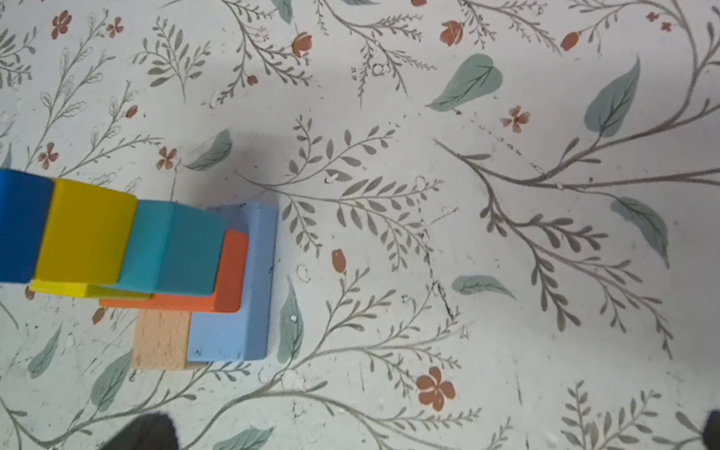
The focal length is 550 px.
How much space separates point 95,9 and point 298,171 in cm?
18.2

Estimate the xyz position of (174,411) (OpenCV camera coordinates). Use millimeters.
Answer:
(-76, 72, 266)

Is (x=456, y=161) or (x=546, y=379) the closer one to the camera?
(x=546, y=379)

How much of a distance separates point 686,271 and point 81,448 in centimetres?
26.8

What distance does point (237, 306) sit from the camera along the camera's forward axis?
0.789ft

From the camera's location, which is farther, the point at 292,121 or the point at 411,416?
the point at 292,121

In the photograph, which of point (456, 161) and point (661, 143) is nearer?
point (661, 143)

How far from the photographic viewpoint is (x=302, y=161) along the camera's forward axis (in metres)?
0.26

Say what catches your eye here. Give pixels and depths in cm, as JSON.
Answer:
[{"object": "desk", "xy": [681, 83], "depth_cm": 18.7}, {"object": "wood block tower", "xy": [137, 243], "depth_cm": 20.9}]

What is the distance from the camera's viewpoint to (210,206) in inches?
10.87

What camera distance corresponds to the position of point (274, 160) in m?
0.26

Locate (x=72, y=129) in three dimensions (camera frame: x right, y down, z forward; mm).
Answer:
(-156, -53, 328)

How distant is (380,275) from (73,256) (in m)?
0.11

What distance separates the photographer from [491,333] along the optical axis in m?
0.21

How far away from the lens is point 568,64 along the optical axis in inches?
8.18

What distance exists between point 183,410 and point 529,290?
0.516ft

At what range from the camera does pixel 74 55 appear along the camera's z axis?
339 mm

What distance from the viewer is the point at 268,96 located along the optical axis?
272 mm
